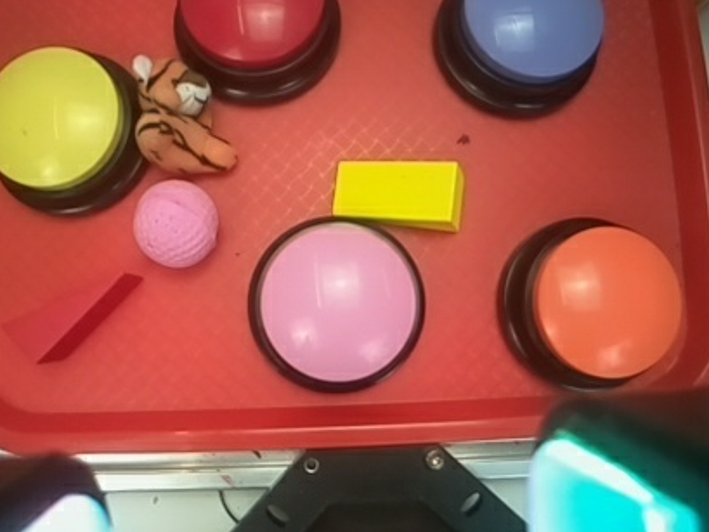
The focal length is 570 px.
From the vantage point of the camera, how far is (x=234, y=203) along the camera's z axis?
29.6 cm

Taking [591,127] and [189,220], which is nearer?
[189,220]

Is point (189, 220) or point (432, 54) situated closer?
point (189, 220)

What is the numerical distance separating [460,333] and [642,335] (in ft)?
0.28

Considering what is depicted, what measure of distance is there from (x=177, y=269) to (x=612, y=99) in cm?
25.1

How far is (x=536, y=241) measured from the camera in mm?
290

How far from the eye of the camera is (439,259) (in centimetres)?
29.9

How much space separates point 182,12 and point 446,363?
0.717 ft

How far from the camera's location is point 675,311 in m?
0.28

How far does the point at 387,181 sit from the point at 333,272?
61 mm

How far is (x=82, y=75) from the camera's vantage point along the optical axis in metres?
0.26

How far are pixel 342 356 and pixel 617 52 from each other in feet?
0.75

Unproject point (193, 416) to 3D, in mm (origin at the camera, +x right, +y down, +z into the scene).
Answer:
(-80, 75, 279)

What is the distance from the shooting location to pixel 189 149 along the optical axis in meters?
0.27

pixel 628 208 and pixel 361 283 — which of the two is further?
pixel 628 208

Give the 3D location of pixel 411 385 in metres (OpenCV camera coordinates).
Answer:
(0.029, 0.061, 0.291)

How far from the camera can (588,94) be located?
0.31m

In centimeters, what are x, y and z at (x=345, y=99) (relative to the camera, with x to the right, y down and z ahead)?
(-0.4, -8.8, 30.5)

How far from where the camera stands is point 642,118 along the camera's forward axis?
315 millimetres

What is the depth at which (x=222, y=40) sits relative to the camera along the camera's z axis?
274mm

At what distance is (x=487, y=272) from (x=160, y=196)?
6.59 inches
